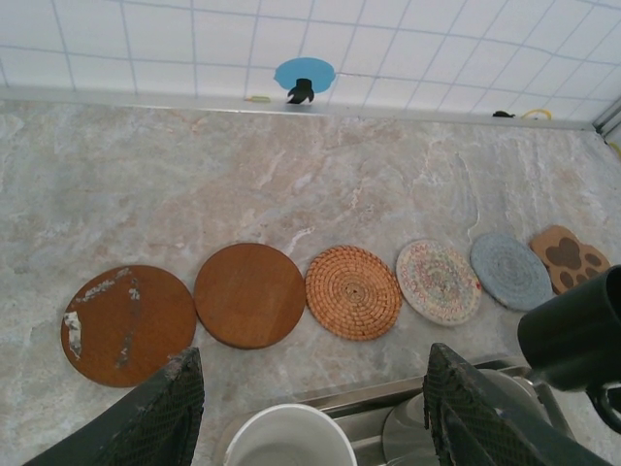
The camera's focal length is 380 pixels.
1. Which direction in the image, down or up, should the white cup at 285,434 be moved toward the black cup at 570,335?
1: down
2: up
2: up
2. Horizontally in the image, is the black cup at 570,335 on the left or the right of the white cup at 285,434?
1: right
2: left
1: right
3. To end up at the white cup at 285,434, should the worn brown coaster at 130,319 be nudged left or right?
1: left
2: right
2: right
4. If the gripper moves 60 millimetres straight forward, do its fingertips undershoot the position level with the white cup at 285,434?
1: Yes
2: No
1: Yes
